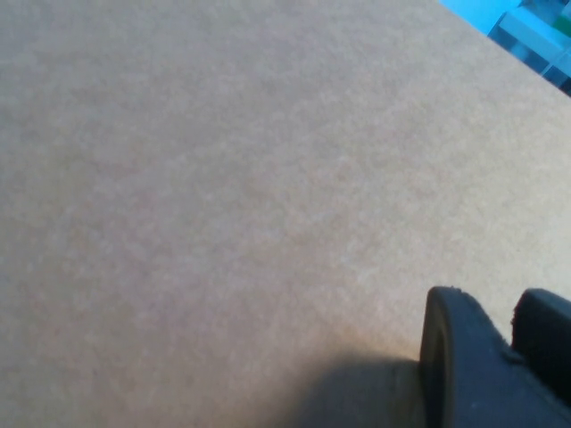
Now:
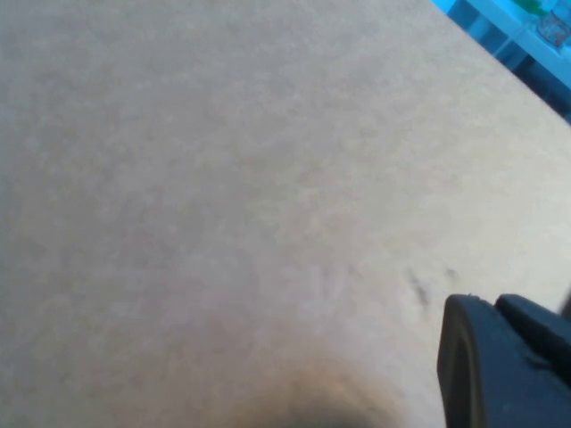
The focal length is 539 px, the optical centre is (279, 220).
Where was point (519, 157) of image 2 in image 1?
out of view
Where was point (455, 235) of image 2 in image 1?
out of view
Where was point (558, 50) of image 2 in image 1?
out of view
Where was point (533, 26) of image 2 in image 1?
out of view
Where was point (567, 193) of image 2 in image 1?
out of view
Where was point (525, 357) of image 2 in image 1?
on the gripper
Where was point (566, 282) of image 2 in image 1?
out of view
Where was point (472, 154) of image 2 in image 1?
out of view
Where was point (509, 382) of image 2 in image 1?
on the gripper
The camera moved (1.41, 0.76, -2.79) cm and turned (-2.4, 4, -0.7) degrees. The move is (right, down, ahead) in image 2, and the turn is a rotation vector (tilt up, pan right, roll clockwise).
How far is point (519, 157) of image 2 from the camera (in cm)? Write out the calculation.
Same point in image 1: out of view, so can't triangulate
Depth ≈ 20.5 cm
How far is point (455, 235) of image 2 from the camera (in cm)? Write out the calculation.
Same point in image 1: out of view, so can't triangulate
Depth ≈ 16.5 cm
